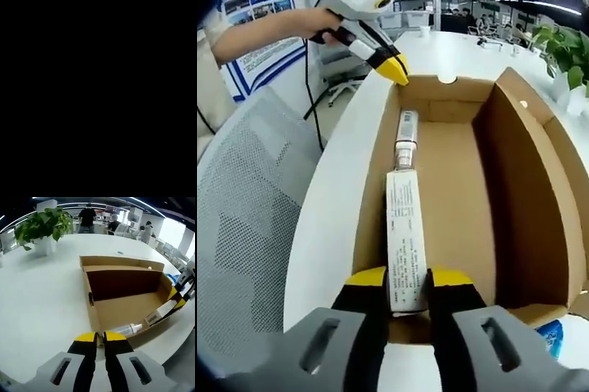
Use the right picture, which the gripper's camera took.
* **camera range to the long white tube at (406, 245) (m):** 0.12
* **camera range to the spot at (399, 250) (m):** 0.12
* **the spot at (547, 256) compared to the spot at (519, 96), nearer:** spot at (547, 256)
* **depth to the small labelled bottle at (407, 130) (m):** 0.22
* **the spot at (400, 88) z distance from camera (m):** 0.22
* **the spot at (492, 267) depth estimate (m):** 0.15
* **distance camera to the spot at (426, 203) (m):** 0.20
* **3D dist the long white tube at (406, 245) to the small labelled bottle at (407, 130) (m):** 0.16
